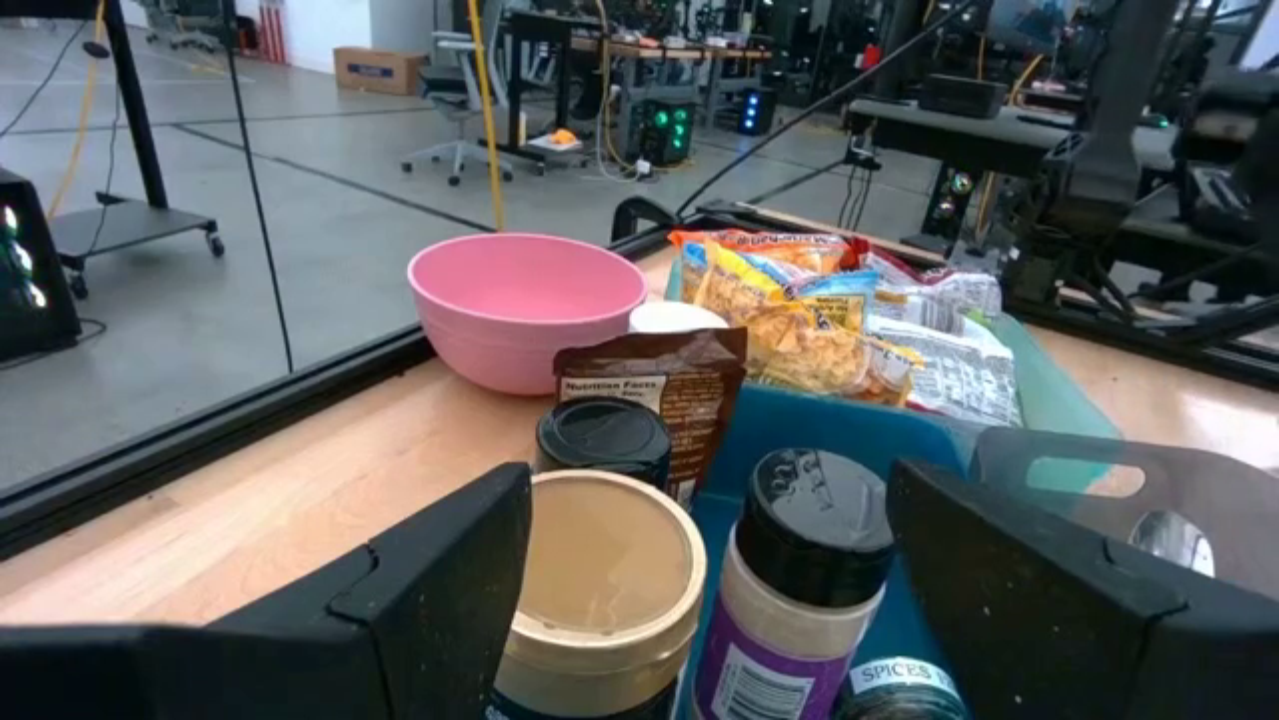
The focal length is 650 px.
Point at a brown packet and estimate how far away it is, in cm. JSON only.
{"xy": [676, 371], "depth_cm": 24.9}
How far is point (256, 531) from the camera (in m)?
0.295
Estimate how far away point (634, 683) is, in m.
0.156
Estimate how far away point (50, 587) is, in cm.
25.3
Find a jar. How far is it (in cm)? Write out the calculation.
Position in the image: (810, 539)
Endpoints: (722, 575), (874, 610)
Span in pixels = sqrt((874 - 722)^2 + (610 - 575)^2) = 156 px
Real span: about 4.3 cm
Distance from the camera = focal length * real span / span in pixels = 650 * 4.3 / 156 = 17.9 cm
